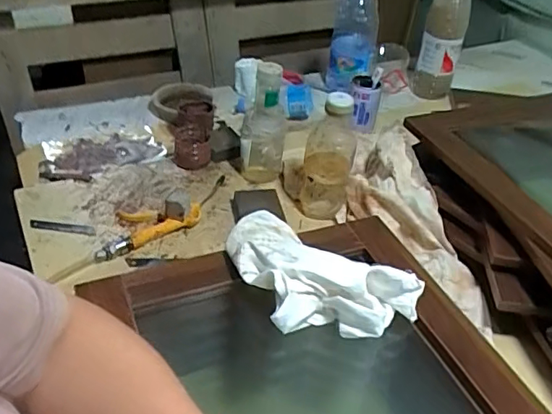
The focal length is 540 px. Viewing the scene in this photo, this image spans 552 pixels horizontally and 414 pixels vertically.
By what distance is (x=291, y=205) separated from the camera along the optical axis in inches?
34.76

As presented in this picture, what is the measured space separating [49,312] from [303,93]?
2.632ft

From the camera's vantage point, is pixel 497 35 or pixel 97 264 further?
pixel 497 35

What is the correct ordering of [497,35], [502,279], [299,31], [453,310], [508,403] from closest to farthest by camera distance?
[508,403], [453,310], [502,279], [497,35], [299,31]

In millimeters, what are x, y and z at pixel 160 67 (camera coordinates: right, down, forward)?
(-335, -403, 1553)

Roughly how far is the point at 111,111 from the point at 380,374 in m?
0.802

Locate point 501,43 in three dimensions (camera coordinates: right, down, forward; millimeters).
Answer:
(565, -410, 1345)

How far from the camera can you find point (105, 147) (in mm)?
1026

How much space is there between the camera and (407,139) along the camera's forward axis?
0.821 metres

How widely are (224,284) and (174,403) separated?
23.4cm

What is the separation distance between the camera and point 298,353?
1.835 ft

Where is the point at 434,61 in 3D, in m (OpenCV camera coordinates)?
(0.332, -0.304, 1.126)

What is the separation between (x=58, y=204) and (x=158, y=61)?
80.8 cm

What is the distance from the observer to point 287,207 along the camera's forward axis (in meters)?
0.880

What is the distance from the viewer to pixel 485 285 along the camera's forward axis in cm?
74.8

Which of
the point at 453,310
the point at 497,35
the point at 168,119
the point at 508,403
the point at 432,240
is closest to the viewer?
the point at 508,403

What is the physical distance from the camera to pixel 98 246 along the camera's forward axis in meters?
0.788

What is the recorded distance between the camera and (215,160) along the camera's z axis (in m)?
0.977

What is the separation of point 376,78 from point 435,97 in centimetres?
28.1

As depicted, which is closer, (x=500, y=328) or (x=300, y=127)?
(x=500, y=328)

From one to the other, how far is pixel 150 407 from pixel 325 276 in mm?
240

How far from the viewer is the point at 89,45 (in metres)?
1.341
